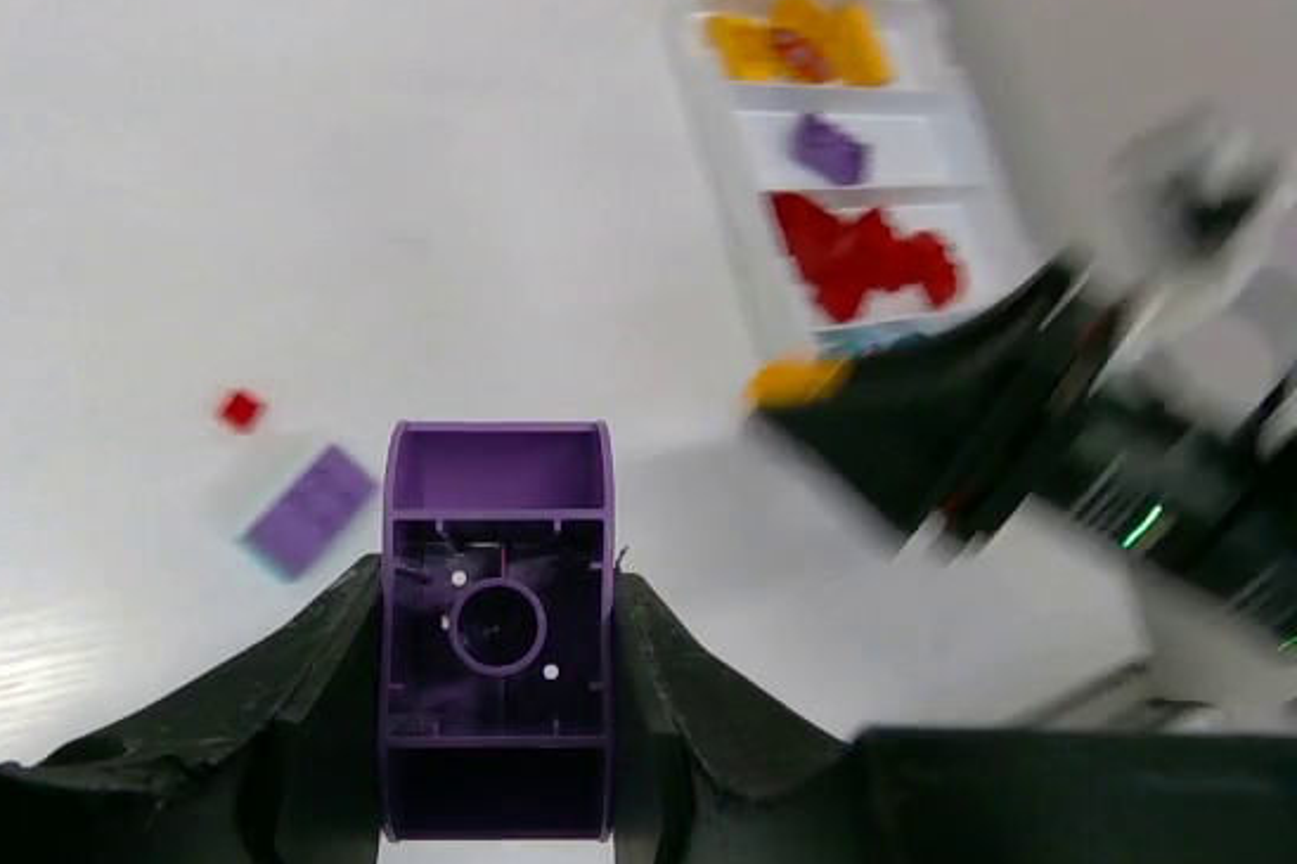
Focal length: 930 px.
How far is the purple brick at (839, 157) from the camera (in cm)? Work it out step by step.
True size ≈ 6.2 cm
Edge pixels: (796, 130), (864, 173)
Size in the image = √((864 − 796)² + (173 − 130)²) = 80 px
Distance from the camera = focal length × true size / size in the image = 930 × 6.2 / 80 = 72.1 cm
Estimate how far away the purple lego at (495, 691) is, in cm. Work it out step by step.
True size ≈ 6.2 cm
Edge pixels: (495, 424), (495, 836)
Size in the image = 836 − 424 = 412 px
Distance from the camera = focal length × true size / size in the image = 930 × 6.2 / 412 = 14.0 cm
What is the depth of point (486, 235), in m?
0.55
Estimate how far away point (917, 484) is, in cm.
34.9
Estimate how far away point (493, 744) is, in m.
0.13
